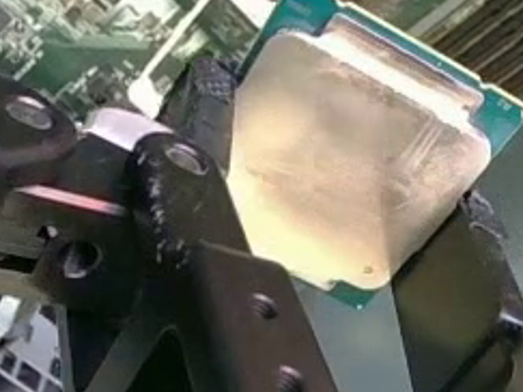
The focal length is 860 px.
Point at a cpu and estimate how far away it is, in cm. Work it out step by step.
Pixel: (356, 151)
Edge pixels: (235, 87), (448, 212)
Size in pixels = √((448 − 235)² + (212 − 87)²) = 247 px
Physical size ≈ 4.2 cm
Depth = focal length × physical size / size in pixels = 860 × 4.2 / 247 = 14.6 cm
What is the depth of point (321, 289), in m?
0.159
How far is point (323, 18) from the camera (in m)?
0.134
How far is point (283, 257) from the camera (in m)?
0.153
